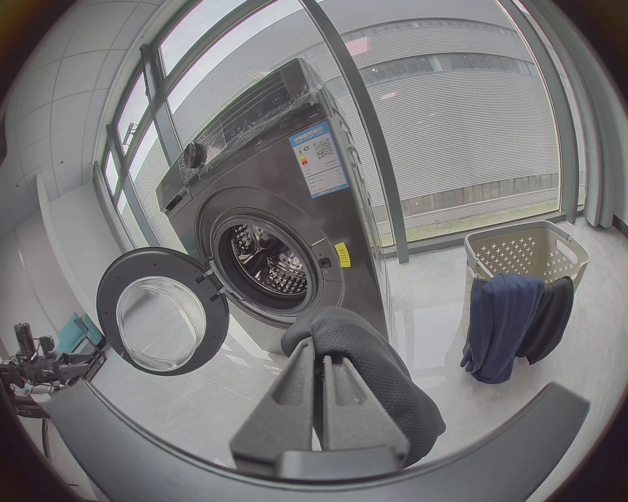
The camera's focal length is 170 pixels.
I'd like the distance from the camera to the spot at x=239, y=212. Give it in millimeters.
The spot at x=239, y=212 sits about 367 mm away.

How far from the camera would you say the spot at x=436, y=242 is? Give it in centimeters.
Depth: 92.8 cm.

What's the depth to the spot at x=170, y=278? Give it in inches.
Maybe 16.2 in.

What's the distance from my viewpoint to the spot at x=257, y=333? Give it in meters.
I'd estimate 0.648 m.

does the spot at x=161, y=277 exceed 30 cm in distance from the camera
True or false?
True.

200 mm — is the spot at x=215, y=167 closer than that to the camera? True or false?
False.

